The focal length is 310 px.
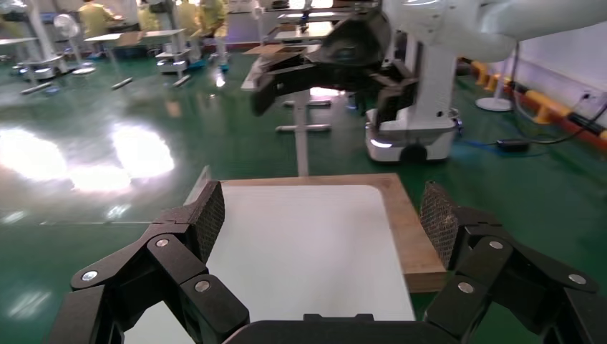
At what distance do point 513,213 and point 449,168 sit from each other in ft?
1.48

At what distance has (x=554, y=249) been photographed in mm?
1423

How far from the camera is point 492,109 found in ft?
8.60

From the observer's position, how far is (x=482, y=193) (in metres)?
1.73

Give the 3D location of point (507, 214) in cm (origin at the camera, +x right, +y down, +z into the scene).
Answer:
(105.6, 20.2, 160.3)

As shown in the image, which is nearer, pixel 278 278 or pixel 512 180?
pixel 278 278

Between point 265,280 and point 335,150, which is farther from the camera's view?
point 335,150

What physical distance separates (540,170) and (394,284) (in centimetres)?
187.1

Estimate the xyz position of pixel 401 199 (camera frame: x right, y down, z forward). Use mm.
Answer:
(457, 112, 1469)

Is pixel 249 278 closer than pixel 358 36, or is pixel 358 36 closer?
pixel 358 36

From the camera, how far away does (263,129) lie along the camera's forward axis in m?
2.62

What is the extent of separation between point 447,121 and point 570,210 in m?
0.79

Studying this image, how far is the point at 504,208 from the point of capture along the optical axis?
1642 millimetres

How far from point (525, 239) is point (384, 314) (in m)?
1.27

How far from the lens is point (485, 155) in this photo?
2053 mm

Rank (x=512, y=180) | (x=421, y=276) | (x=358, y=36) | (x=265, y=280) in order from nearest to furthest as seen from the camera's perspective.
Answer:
(x=358, y=36), (x=265, y=280), (x=421, y=276), (x=512, y=180)

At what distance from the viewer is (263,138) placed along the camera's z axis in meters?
2.48

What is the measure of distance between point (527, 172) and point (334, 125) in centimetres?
136.2

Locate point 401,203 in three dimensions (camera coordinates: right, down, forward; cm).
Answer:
(44.9, 12.7, 144.3)

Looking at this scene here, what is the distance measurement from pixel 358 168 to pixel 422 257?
95.7 centimetres

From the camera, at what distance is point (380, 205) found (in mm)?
815

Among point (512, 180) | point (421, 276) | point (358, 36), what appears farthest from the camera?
point (512, 180)

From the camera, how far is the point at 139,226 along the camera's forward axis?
170.7 cm
